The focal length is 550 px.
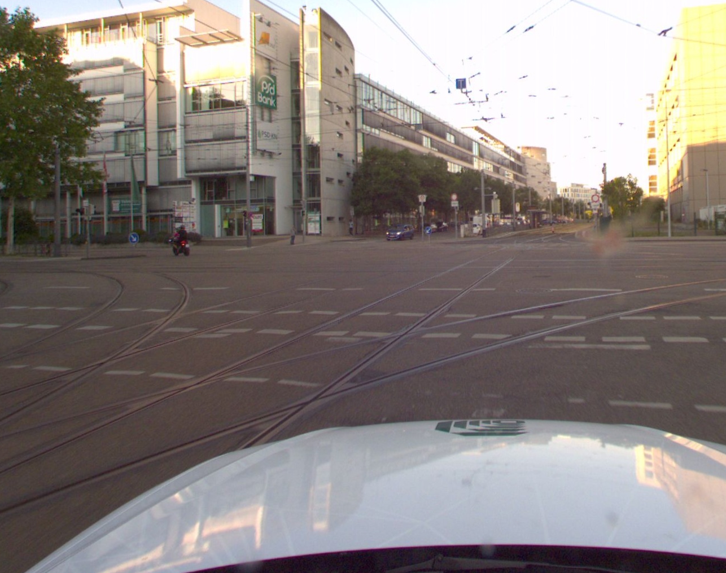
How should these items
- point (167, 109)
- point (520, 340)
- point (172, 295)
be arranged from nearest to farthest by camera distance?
point (520, 340) → point (172, 295) → point (167, 109)

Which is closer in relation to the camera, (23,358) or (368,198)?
(23,358)

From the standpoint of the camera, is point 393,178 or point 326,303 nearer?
point 326,303

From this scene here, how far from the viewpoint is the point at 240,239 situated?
55.2 metres

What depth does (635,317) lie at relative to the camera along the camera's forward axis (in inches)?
317

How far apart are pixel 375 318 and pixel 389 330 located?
119cm

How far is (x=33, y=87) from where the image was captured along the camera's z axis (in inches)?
1458

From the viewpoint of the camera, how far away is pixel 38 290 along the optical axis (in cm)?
1732

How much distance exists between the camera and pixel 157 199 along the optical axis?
220 feet

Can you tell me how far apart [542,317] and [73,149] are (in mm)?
40808

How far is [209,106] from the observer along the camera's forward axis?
61.0 meters

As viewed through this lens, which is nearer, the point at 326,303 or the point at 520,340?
the point at 520,340

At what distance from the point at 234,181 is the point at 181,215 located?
33.1 ft

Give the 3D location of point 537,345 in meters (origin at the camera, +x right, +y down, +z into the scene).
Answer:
(2.22, 0.74, 6.77)

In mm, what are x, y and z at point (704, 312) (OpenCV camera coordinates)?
(5517, 477, 8113)

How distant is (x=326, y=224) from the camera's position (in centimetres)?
6124

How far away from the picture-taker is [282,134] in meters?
62.4

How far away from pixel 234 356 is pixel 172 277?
44.6 feet

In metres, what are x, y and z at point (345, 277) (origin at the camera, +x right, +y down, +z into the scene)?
(-0.42, -0.34, 17.71)

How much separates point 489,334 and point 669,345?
7.85 ft

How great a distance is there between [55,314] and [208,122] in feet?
173

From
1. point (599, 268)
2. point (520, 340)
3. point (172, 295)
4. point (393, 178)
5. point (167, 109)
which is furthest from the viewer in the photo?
point (167, 109)

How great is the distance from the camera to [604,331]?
7238 mm
